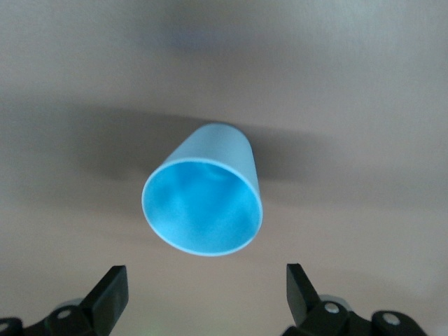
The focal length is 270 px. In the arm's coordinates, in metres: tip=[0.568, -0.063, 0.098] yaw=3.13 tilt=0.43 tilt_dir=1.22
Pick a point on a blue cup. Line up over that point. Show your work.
Blue cup: at (201, 201)
Going straight down, the gripper lands at: (220, 217)
Gap right in the picture ~ -0.019 m
Gap up in the picture ~ -0.001 m
Picture right, in the arm's axes = (cos(yaw), sin(yaw)) = (cos(3.13), sin(3.13)) = (-1.000, 0.012)
Picture up, in the arm's axes = (-sin(yaw), cos(yaw)) = (-0.012, -1.000)
Move = gap right * picture right + gap up * picture up = -0.019 * (-1.000, 0.012) + (-0.001) * (-0.012, -1.000) = (0.019, 0.001) m
Goal = tip + move = (0.568, -0.063) + (0.019, 0.001) = (0.587, -0.062) m
Length of the move = sqrt(0.019**2 + 0.001**2) = 0.019 m
Lined up already (within 0.02 m)? 0.019 < 0.02, so yes
